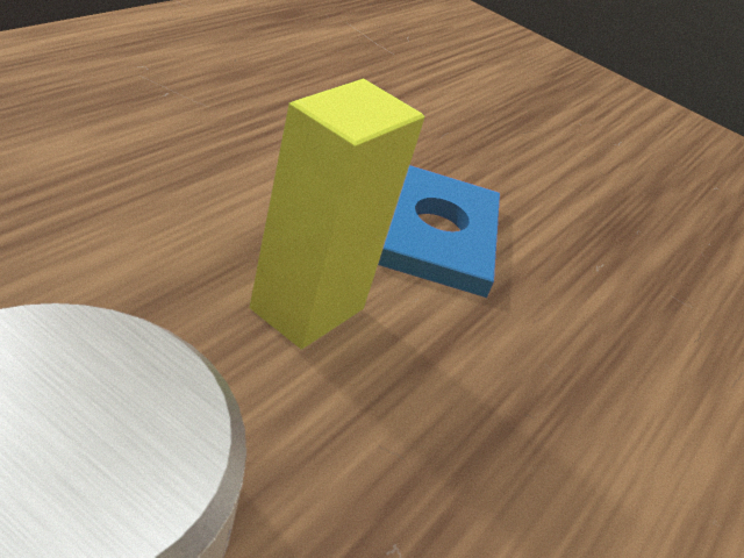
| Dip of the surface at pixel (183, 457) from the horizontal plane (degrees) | 0° |
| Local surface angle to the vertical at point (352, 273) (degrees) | 0° |
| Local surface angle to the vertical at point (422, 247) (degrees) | 90° |
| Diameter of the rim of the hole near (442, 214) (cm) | 2.3cm |
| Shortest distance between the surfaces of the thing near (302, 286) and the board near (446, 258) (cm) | 2.3cm |
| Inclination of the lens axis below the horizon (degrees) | 38° |
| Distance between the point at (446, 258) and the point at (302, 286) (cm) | 7.6cm |
